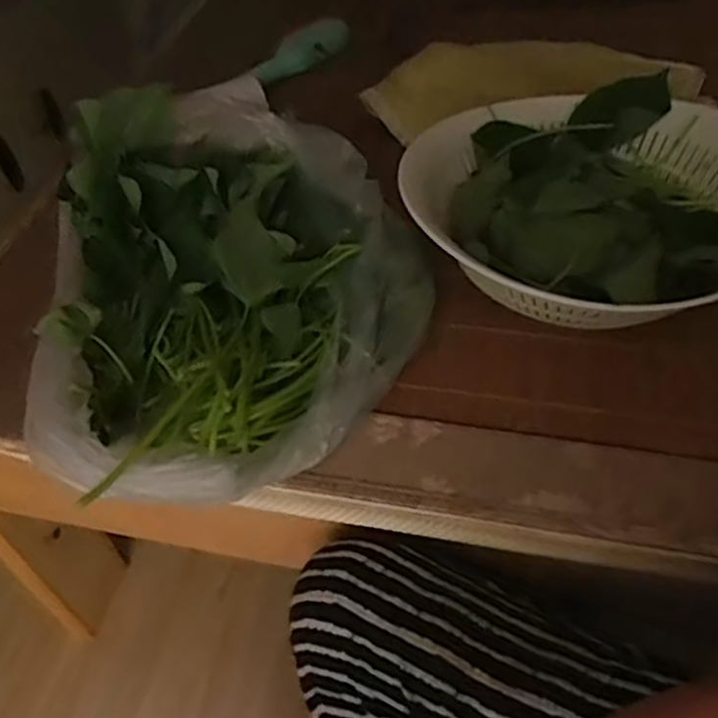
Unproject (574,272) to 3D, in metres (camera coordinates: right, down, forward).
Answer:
(0.147, -0.059, 0.483)

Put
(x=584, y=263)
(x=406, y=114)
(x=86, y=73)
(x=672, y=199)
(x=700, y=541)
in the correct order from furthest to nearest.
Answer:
(x=86, y=73)
(x=406, y=114)
(x=672, y=199)
(x=584, y=263)
(x=700, y=541)

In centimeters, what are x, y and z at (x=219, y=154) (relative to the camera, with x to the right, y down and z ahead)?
(-10.3, -15.0, 51.8)

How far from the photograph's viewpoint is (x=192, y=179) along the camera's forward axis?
49.2 centimetres

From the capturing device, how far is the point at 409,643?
0.430 meters

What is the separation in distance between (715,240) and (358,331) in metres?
0.275

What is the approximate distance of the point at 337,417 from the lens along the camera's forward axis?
45.2 cm

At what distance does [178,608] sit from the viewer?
865mm

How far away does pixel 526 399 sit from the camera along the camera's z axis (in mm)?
484

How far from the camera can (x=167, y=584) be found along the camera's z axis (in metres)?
0.882

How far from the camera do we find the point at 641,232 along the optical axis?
0.498 m

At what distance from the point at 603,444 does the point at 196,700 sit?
1.944ft

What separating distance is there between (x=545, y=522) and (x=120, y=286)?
0.315 m

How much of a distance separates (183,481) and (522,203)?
0.976 ft

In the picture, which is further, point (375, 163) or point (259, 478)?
point (375, 163)

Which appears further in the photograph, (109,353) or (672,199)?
(672,199)

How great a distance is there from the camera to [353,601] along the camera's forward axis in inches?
17.79

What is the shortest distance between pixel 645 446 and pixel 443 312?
0.162 m

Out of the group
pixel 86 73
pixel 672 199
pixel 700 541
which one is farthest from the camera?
pixel 86 73

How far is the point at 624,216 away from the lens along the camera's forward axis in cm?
50.2

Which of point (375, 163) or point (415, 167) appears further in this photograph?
point (375, 163)

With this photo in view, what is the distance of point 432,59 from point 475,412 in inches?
13.79

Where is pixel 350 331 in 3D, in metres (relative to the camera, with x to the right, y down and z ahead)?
(-0.006, -0.019, 0.478)
